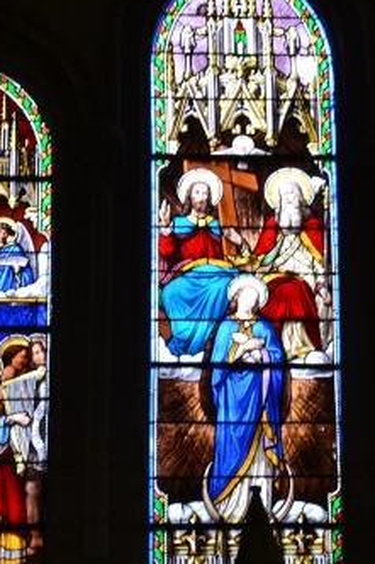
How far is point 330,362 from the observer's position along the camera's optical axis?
13.0 meters

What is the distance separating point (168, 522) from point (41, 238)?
189 centimetres

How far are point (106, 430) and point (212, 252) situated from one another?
4.41ft

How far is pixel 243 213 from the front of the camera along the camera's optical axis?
13364 mm

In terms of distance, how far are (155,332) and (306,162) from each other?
143 cm

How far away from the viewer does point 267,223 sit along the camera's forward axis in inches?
525

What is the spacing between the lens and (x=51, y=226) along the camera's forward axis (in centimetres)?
1324

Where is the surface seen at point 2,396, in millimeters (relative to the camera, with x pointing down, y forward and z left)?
(655, 12834, 1059)

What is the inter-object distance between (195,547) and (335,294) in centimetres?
175

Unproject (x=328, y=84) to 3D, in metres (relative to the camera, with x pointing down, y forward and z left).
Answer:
(-1.22, 13.72, -0.87)

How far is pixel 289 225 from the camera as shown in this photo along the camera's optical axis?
13.3 metres

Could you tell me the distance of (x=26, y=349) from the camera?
1293 centimetres

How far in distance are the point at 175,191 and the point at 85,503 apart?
208cm

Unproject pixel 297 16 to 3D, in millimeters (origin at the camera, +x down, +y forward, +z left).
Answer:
(-1661, 13906, -689)

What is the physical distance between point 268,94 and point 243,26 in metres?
0.49

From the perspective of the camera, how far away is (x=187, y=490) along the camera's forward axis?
41.6ft

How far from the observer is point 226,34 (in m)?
13.8

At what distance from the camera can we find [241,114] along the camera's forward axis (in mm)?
13605
